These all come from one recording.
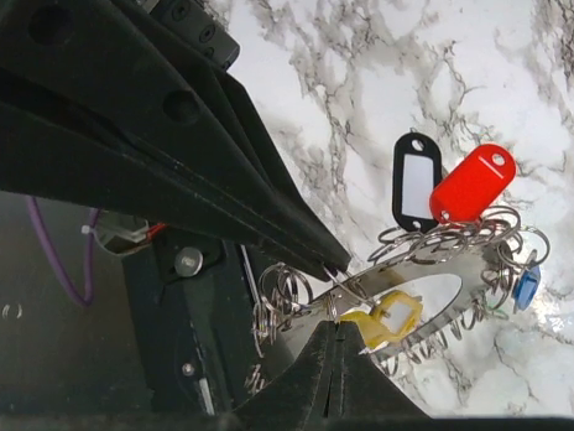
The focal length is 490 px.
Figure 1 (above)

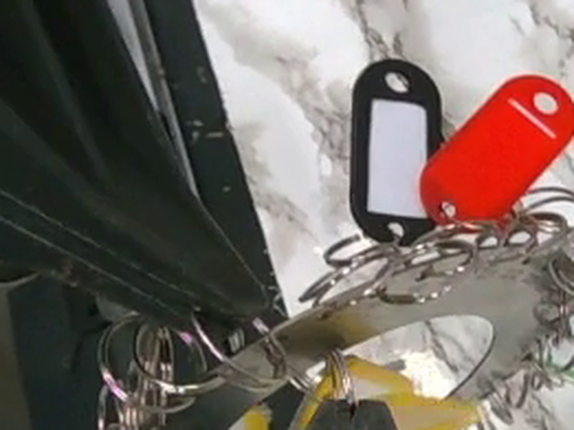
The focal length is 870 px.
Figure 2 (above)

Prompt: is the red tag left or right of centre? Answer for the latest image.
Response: right

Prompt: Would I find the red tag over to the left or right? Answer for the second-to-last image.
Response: right

